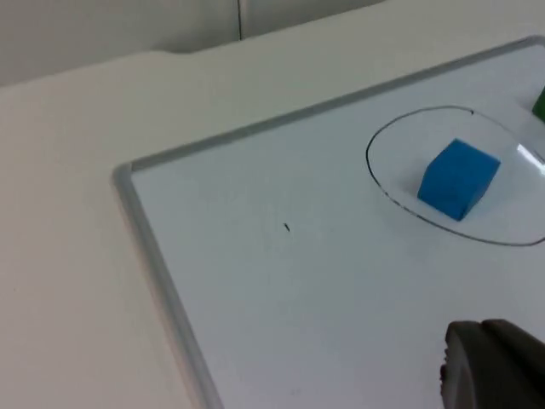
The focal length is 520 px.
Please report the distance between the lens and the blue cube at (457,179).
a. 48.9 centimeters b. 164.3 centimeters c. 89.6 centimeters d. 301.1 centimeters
a
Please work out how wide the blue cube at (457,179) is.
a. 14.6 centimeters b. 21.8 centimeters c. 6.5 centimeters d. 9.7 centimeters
c
